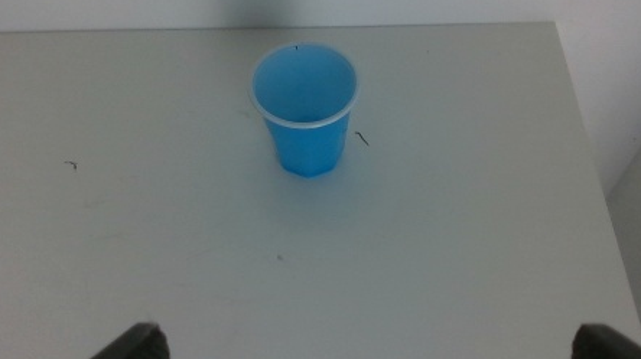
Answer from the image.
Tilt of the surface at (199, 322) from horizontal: 0°
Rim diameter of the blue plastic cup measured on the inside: 2.6 inches
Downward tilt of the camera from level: 57°
